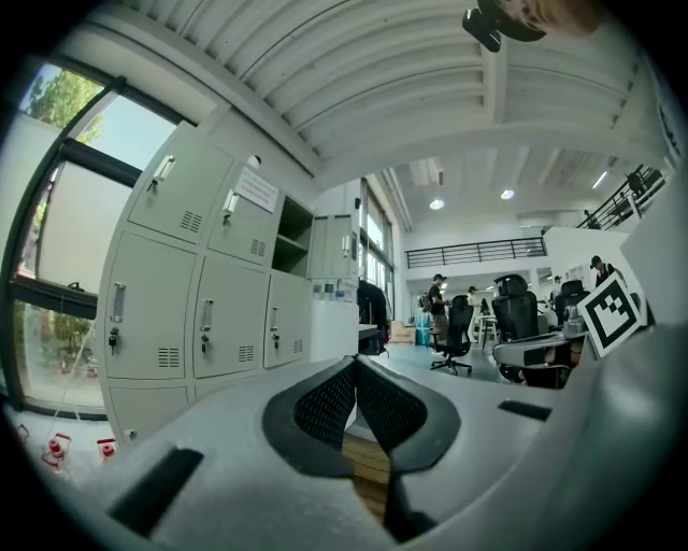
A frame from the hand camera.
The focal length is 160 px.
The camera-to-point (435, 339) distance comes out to 7 feet.
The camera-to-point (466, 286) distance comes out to 17 feet.
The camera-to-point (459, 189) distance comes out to 14 feet.
